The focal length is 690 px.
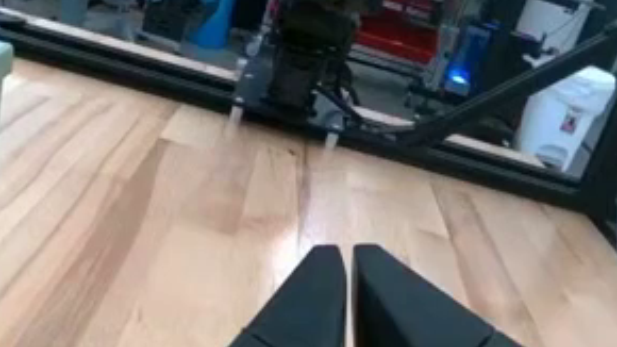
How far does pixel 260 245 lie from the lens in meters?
0.51

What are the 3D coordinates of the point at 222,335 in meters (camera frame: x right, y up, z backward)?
(-0.050, -0.093, -0.397)

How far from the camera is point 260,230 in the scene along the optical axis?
0.53 m

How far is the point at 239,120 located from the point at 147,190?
0.766 feet

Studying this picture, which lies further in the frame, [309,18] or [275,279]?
[309,18]

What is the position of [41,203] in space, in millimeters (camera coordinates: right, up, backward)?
(-186, -21, -473)

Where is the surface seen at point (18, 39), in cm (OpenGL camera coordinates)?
(-32.1, 14.8, -74.7)

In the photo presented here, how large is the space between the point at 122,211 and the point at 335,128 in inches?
12.99

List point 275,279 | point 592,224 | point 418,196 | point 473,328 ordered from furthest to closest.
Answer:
point 592,224 > point 418,196 > point 275,279 > point 473,328

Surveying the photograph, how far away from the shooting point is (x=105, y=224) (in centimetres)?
47.1

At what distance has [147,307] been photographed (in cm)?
40.1

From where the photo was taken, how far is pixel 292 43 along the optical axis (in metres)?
0.75

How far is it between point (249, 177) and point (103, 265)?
214 mm

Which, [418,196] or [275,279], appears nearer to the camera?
[275,279]

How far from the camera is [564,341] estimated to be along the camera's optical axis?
1.679ft

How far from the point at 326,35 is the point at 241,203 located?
248 millimetres

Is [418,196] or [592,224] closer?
[418,196]

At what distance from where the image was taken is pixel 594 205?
0.81 m

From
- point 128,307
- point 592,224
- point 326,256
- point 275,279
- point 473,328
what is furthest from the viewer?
point 592,224

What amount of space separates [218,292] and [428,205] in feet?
1.02

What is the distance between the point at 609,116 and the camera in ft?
2.62

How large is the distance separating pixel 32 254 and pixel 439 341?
15.32 inches

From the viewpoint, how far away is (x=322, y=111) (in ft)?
2.62
